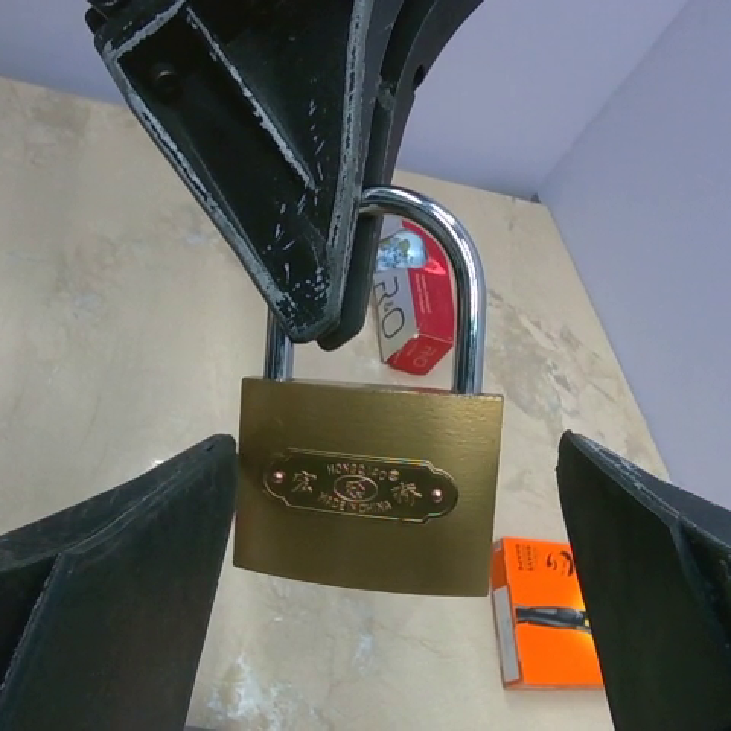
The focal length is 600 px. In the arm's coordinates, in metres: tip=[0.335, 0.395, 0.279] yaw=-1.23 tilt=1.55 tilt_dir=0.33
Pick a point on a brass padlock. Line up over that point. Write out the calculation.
Brass padlock: pixel (367, 486)
Where the gripper would land: (396, 446)
Gap right in the picture ≈ -0.005 m
Gap up in the picture ≈ -0.011 m
Picture right, in the arm's axes = (cos(yaw), sin(yaw)) = (cos(-1.23), sin(-1.23)) = (0.334, -0.942)
Picture up, in the arm's axes = (-sin(yaw), cos(yaw)) = (0.942, 0.334)
Move = gap right × picture right + gap up × picture up = -0.005 × (0.334, -0.942) + (-0.011) × (0.942, 0.334) = (-0.012, 0.001) m
New position = tip + move = (0.335, 0.395) + (-0.012, 0.001) = (0.323, 0.396) m
Length of the move = √((-0.012)² + 0.001²) = 0.012 m
Lined up before moving (within 0.02 m)? 0.012 < 0.02, so yes
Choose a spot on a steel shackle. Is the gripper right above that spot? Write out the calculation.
Steel shackle: pixel (381, 201)
Where the gripper would land: (396, 446)
Gap right in the picture ≈ -0.019 m
Gap up in the picture ≈ 0.047 m
Picture right, in the arm's axes = (cos(yaw), sin(yaw)) = (cos(-1.23), sin(-1.23)) = (0.334, -0.942)
Picture up, in the arm's axes = (-sin(yaw), cos(yaw)) = (0.942, 0.334)
Move = gap right × picture right + gap up × picture up = -0.019 × (0.334, -0.942) + 0.047 × (0.942, 0.334) = (0.038, 0.034) m
New position = tip + move = (0.335, 0.395) + (0.038, 0.034) = (0.373, 0.429) m
Length of the move = √(0.038² + 0.034²) = 0.051 m
Lined up (within 0.02 m)? 0.051 ≥ 0.02, so no
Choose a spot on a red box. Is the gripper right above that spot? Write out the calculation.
Red box: pixel (411, 297)
Where the gripper would land: (396, 446)
Gap right in the picture ≈ 0.108 m
Gap up in the picture ≈ 0.285 m
Picture right, in the arm's axes = (cos(yaw), sin(yaw)) = (cos(-1.23), sin(-1.23)) = (0.334, -0.942)
Picture up, in the arm's axes = (-sin(yaw), cos(yaw)) = (0.942, 0.334)
Move = gap right × picture right + gap up × picture up = 0.108 × (0.334, -0.942) + 0.285 × (0.942, 0.334) = (0.305, -0.007) m
New position = tip + move = (0.335, 0.395) + (0.305, -0.007) = (0.640, 0.388) m
Length of the move = √(0.305² + (-0.007)²) = 0.305 m
Lined up (within 0.02 m)? 0.305 ≥ 0.02, so no
